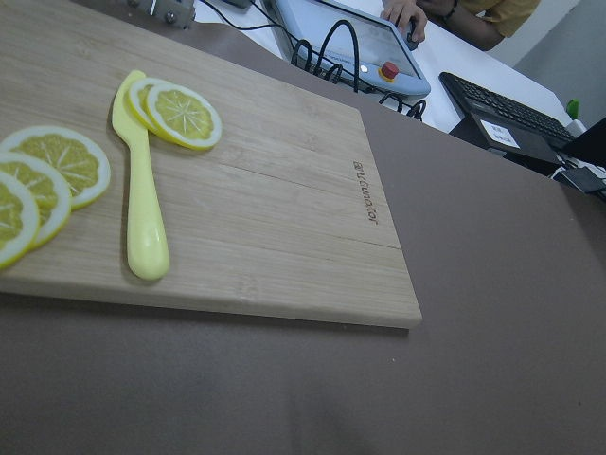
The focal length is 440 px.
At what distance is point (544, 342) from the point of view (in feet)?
1.39

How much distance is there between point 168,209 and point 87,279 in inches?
2.64

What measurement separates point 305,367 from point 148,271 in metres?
0.11

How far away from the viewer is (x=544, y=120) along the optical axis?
3.573ft

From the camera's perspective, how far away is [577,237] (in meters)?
0.60

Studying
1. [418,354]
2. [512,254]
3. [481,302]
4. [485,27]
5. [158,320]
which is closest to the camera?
[158,320]

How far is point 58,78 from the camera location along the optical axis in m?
0.29

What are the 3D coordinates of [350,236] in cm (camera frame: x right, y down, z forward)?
(3.7, 0.5, 34.5)

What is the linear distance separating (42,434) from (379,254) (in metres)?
0.24

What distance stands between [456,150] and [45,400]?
0.51 m

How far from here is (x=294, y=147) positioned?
1.236 feet

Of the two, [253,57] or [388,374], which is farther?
[253,57]

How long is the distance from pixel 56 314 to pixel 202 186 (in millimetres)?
120

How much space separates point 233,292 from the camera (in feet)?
0.86

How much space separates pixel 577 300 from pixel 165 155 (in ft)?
1.54

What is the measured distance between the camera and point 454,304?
1.268 ft

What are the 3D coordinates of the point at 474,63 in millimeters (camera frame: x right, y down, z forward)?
(454, -440, 1166)

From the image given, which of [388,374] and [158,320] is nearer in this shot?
[158,320]

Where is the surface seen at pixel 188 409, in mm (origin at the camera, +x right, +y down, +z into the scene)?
(-60, 93, 229)

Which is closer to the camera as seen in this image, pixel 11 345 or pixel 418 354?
pixel 11 345

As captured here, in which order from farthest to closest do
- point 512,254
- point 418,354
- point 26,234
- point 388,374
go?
point 512,254, point 418,354, point 388,374, point 26,234

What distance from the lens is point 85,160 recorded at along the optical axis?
26.3 cm

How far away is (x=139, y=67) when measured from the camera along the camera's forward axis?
0.34 metres
